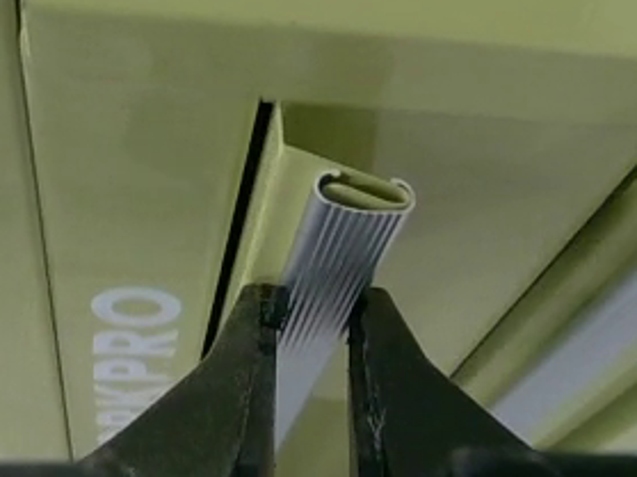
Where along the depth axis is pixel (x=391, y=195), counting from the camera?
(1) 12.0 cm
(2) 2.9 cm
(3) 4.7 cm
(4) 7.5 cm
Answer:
(1)
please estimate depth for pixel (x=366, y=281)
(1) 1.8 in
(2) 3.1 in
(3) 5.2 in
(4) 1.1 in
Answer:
(3)
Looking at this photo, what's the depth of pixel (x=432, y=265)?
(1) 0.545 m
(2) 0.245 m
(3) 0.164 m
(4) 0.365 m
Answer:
(3)
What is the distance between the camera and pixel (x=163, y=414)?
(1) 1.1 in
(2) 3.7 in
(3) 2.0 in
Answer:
(2)
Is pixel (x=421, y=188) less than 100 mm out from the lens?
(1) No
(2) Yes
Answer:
(1)
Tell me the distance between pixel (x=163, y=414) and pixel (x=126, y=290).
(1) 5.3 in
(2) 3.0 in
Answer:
(2)
